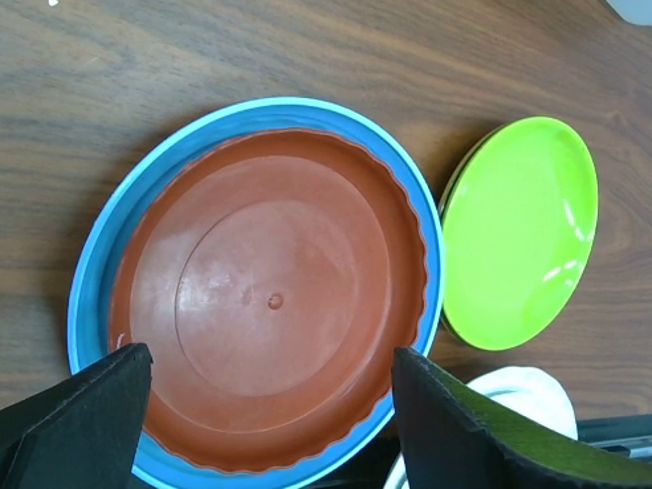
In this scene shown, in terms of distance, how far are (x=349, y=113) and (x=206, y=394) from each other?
0.151 metres

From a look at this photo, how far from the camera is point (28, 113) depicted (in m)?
0.194

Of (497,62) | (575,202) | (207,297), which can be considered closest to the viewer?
(207,297)

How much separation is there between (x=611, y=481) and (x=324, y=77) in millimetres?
236

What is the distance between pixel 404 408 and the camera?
13.1cm

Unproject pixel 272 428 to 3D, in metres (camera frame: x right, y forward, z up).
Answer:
(-0.029, 0.270, -0.098)

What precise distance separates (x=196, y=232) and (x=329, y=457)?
0.459 ft

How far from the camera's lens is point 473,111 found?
323mm

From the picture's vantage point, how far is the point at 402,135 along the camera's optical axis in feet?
0.973

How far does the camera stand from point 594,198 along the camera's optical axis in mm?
370

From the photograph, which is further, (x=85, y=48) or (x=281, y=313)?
(x=281, y=313)

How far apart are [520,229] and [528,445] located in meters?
0.296

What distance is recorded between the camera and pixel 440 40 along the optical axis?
0.298 m

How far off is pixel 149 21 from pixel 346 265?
5.97 inches

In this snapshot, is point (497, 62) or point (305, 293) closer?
point (305, 293)

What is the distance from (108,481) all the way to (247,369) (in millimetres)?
155

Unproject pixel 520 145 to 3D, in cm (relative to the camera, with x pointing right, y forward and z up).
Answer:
(12.3, 33.8, 6.3)

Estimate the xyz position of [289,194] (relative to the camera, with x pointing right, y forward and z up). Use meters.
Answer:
(-0.018, 0.258, 0.025)

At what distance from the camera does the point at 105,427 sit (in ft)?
0.354

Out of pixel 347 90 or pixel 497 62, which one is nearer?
pixel 347 90

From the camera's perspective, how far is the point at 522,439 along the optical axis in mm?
82

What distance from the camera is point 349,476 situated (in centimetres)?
32.8

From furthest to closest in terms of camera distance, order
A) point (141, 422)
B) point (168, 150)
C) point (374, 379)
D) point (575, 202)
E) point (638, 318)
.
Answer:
1. point (638, 318)
2. point (575, 202)
3. point (374, 379)
4. point (168, 150)
5. point (141, 422)
